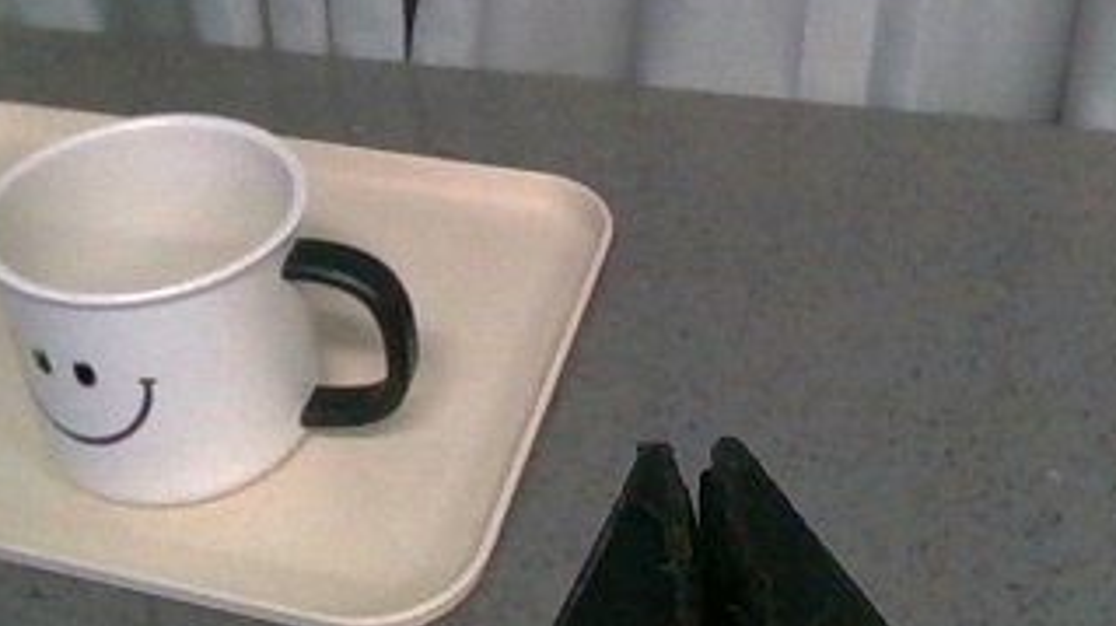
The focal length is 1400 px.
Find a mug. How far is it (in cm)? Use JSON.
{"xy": [141, 243], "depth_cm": 44.7}
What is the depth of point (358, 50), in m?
0.685
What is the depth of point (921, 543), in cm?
41.4
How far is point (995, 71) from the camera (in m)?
0.635
